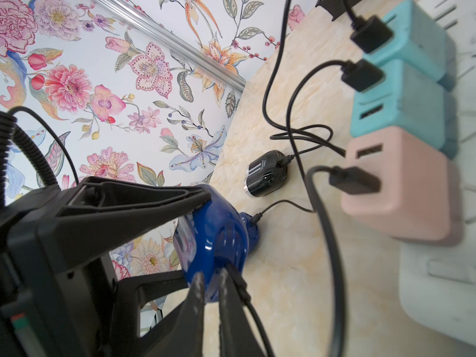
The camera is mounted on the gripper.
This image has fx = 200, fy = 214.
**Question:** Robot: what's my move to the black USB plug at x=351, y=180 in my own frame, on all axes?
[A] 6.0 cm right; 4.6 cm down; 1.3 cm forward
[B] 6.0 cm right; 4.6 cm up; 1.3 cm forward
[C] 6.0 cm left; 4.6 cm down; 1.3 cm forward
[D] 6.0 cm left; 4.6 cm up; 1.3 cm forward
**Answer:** B

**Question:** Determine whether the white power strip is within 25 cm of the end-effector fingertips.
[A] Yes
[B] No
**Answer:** A

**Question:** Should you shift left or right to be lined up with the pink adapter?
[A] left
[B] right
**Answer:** B

